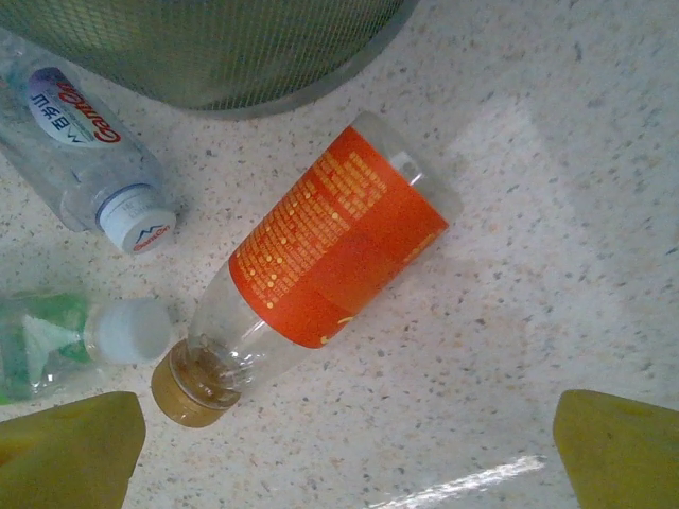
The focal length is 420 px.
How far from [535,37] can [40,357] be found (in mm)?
276

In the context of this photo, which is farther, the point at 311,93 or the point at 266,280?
the point at 311,93

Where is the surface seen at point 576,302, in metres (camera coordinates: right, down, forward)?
(0.106, 0.020, 0.185)

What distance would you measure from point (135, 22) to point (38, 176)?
0.104m

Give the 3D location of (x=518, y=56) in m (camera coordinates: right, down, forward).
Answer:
(0.084, -0.096, 0.195)

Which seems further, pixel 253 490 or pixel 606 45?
pixel 253 490

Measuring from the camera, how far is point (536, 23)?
0.193 metres

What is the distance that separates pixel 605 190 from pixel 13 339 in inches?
10.90

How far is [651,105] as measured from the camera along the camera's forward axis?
18.1cm

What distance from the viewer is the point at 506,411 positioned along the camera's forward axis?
0.190m

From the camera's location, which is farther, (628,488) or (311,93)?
(311,93)

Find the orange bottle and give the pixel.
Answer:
(329,249)

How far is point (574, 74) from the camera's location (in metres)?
0.189

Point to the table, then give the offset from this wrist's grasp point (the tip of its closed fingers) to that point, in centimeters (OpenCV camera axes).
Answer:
[552, 211], offset (9.5, -5.6, 9.6)

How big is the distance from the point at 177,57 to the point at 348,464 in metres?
0.201

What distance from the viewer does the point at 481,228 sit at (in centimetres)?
19.6

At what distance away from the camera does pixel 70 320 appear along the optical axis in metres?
0.209

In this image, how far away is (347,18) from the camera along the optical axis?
17.0 cm

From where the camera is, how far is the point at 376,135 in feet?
0.495
